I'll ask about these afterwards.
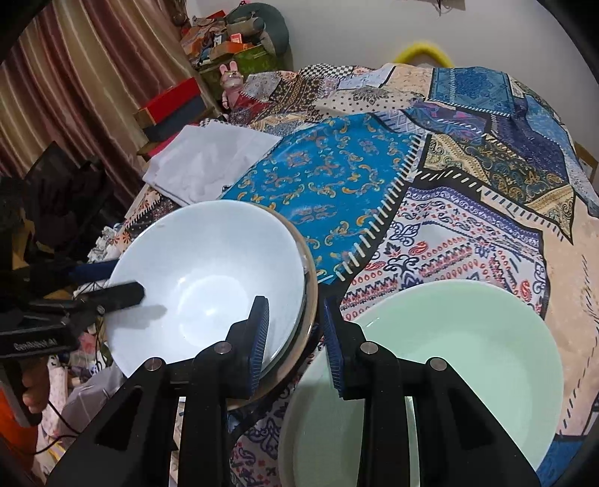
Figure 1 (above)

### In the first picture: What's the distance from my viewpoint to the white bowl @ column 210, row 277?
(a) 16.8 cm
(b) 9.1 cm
a

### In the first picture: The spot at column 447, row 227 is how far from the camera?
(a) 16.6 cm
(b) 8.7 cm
a

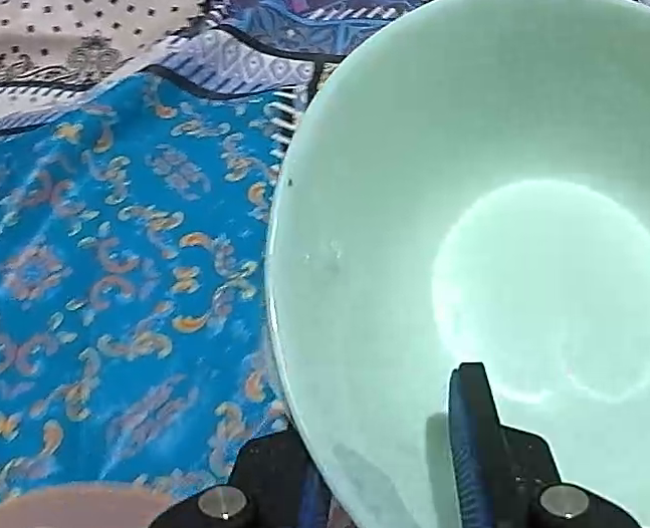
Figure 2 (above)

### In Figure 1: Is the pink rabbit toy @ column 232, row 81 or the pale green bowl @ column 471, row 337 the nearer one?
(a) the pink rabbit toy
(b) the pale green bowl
b

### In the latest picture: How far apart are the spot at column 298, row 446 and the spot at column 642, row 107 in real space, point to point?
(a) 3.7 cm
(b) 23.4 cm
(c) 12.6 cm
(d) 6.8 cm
c

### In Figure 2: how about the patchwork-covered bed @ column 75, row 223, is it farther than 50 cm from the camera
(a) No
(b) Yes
a

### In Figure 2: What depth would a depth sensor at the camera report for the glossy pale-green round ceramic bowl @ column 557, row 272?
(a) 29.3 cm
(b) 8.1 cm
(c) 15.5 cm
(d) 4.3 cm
c

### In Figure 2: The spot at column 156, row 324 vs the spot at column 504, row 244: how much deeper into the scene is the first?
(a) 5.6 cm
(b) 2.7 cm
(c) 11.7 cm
c

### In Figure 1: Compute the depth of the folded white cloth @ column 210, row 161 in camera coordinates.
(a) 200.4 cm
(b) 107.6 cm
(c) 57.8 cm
c

